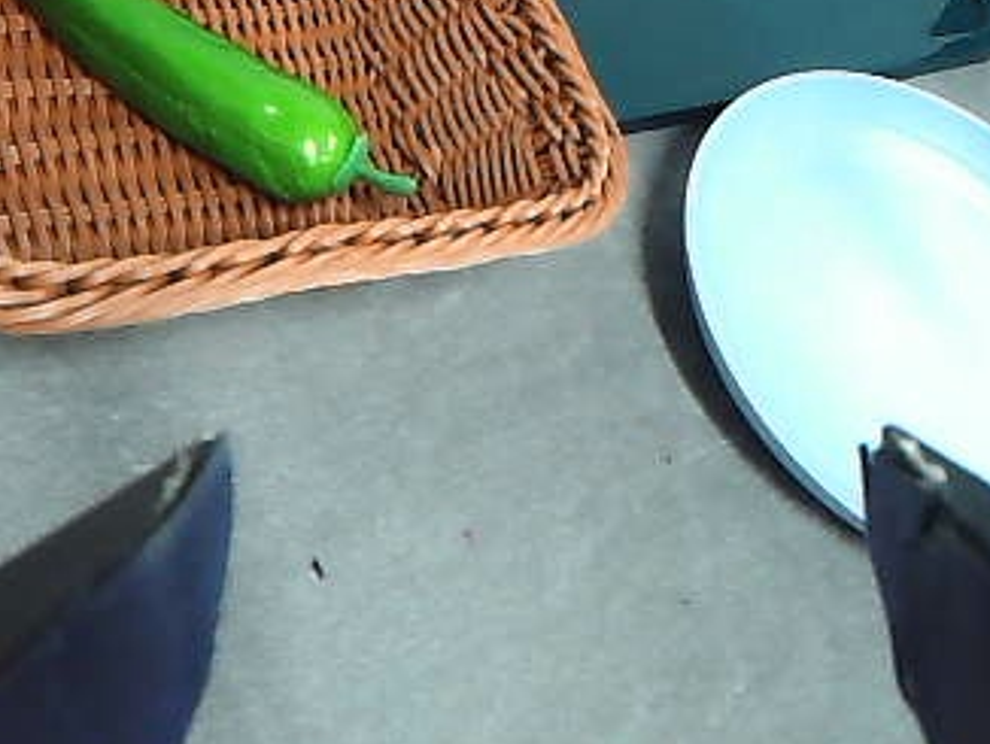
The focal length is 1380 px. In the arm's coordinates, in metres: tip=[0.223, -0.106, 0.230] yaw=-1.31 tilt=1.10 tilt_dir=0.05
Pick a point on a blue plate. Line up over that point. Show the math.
Blue plate: at (900, 271)
Spot straight below the gripper: below the image
Error right in the image ~ 0.221 m
Error up in the image ~ 0.238 m
Image right, in the arm's axes = (cos(yaw), sin(yaw)) = (cos(-1.31), sin(-1.31)) = (0.258, -0.966)
Image up, in the arm's axes = (-sin(yaw), cos(yaw)) = (0.966, 0.258)
Move = error right * image right + error up * image up = 0.221 * (0.258, -0.966) + 0.238 * (0.966, 0.258) = (0.287, -0.152) m
New position = tip + move = (0.223, -0.106) + (0.287, -0.152) = (0.510, -0.258) m
Length of the move = sqrt(0.287**2 + (-0.152)**2) = 0.325 m
Lined up before moving (within 0.02 m)? 0.325 >= 0.02, so no
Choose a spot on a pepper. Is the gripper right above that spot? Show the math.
Pepper: at (211, 92)
Spot straight below the gripper: below the image
Error right in the image ~ -0.032 m
Error up in the image ~ 0.199 m
Image right, in the arm's axes = (cos(yaw), sin(yaw)) = (cos(-1.31), sin(-1.31)) = (0.258, -0.966)
Image up, in the arm's axes = (-sin(yaw), cos(yaw)) = (0.966, 0.258)
Move = error right * image right + error up * image up = -0.032 * (0.258, -0.966) + 0.199 * (0.966, 0.258) = (0.184, 0.082) m
New position = tip + move = (0.223, -0.106) + (0.184, 0.082) = (0.407, -0.024) m
Length of the move = sqrt(0.184**2 + 0.082**2) = 0.201 m
Lined up (within 0.02 m)? 0.201 >= 0.02, so no
